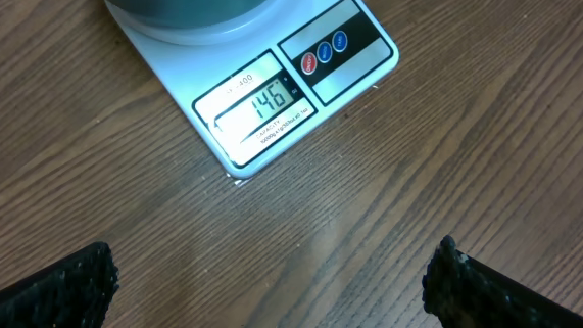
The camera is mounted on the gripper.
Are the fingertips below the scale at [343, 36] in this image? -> Yes.
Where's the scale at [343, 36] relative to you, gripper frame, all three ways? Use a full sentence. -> The gripper-frame move from the fingertips to the scale at [343, 36] is 4.8cm right, 3.8cm up and 17.8cm forward.
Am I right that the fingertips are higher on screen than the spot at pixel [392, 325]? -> Yes.
